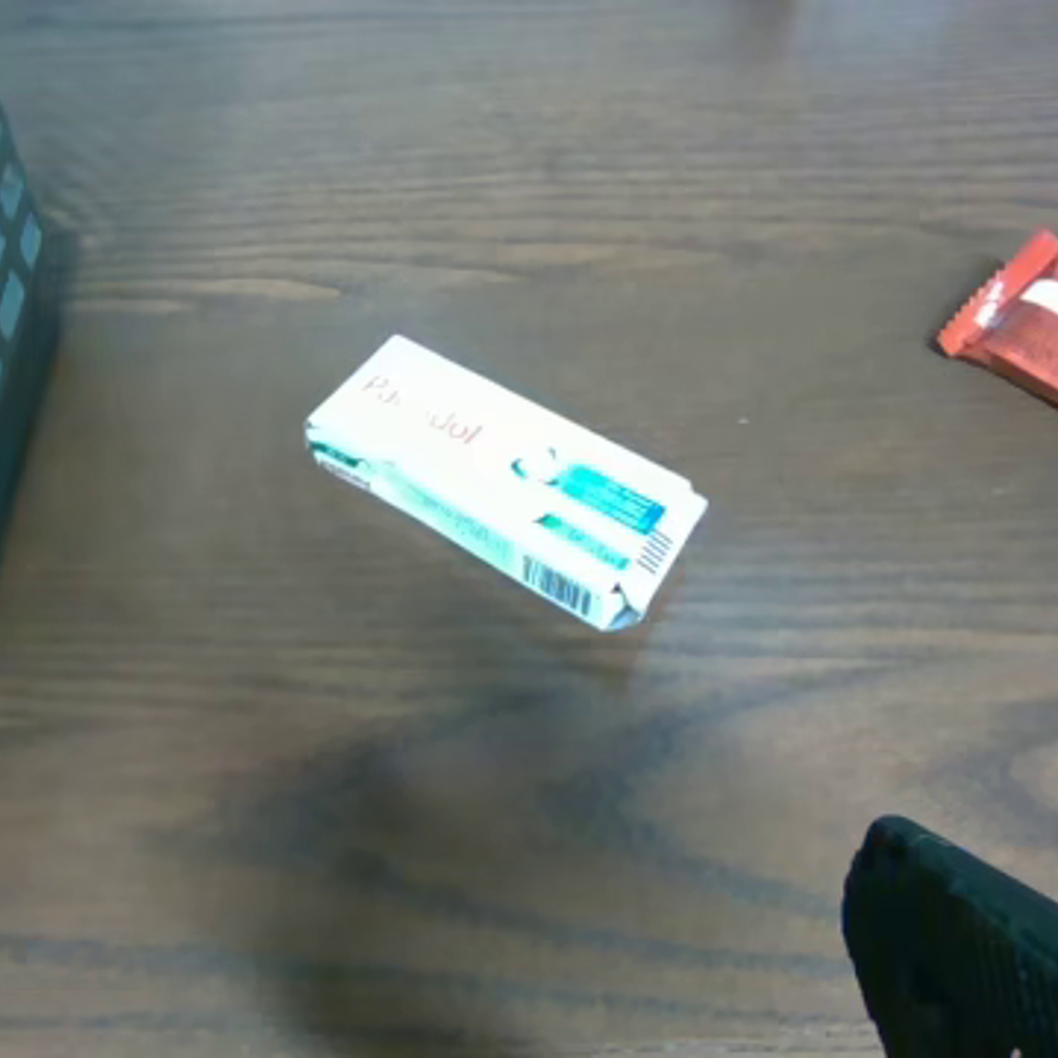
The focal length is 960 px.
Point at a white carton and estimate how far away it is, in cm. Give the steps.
Pixel: (562, 509)
Endpoints: (461, 542), (540, 407)
Span in pixels = √((540 − 461)² + (542 − 407)²) = 156 px
Physical span ≈ 5.3 cm
Distance = focal length × physical span ÷ span in pixels = 960 × 5.3 ÷ 156 = 32.6 cm
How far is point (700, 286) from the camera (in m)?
0.38
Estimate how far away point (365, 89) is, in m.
0.47
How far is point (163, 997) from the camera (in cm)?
26.1
